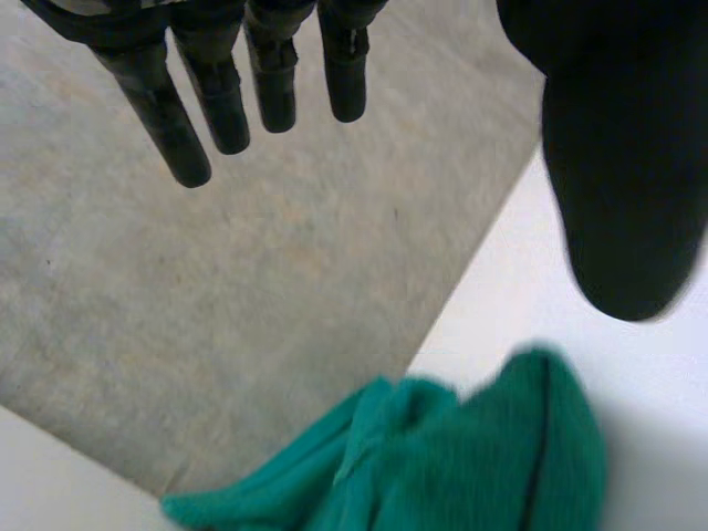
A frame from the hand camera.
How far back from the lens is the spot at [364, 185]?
approximately 47.6 centimetres

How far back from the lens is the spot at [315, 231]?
approximately 45.8 centimetres

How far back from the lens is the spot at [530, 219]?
approximately 40.9 centimetres

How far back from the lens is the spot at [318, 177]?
approximately 46.6 centimetres

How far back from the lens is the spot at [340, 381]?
approximately 44.3 centimetres

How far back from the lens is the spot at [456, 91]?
approximately 51.8 centimetres

